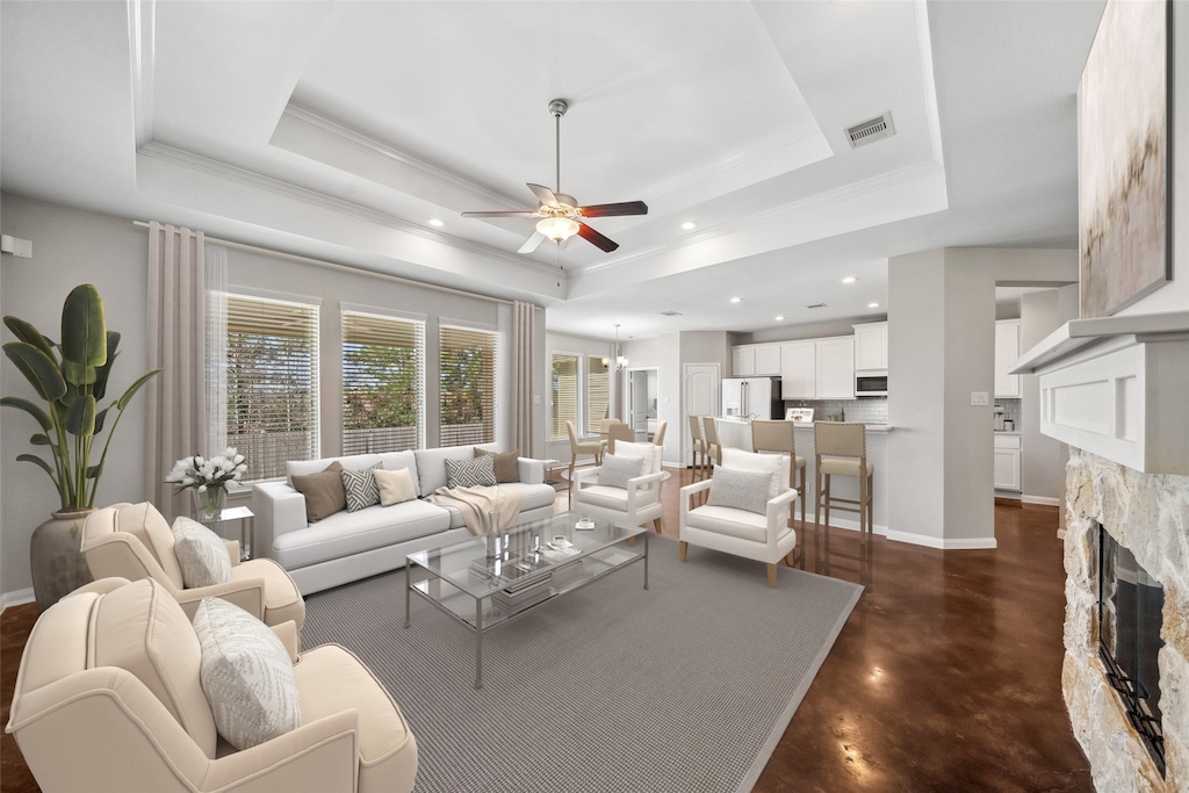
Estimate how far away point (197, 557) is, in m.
1.906
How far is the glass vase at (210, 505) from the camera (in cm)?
298.8
